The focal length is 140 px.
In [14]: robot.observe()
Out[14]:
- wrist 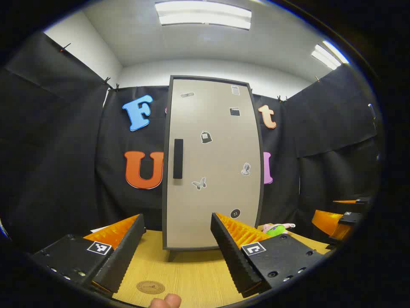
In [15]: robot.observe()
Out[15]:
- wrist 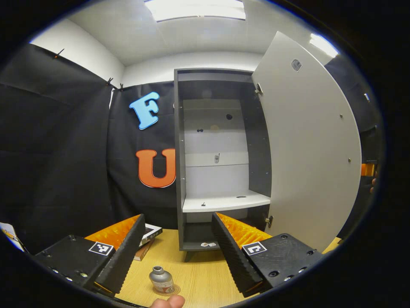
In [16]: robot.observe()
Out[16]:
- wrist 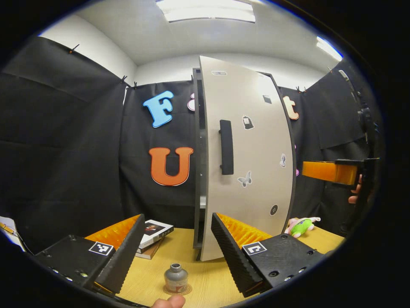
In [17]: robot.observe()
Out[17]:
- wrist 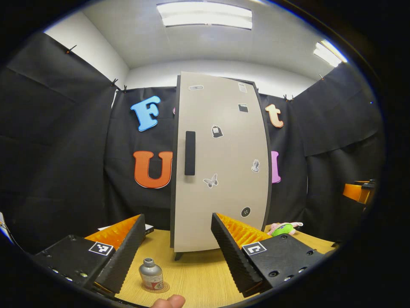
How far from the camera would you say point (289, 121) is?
Roughly 110.9 centimetres from the viewpoint.
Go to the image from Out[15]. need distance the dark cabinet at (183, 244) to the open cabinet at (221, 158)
Somewhere around 48.5 centimetres.
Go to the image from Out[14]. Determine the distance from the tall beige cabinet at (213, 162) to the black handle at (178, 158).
Approximately 12.3 centimetres.
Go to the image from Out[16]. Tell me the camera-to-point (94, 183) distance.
The camera is 61.1 centimetres from point (94, 183).
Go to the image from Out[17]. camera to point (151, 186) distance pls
The depth is 81.3 centimetres.
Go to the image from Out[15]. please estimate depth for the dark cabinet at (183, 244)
It's roughly 42.4 centimetres from the lens.
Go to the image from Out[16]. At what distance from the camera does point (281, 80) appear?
Maybe 142.7 centimetres.
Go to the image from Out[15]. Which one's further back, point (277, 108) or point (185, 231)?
Point (185, 231) is further away.
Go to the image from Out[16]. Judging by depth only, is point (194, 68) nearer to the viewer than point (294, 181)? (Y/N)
N.
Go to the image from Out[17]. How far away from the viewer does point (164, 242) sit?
Estimated at 57.8 centimetres.
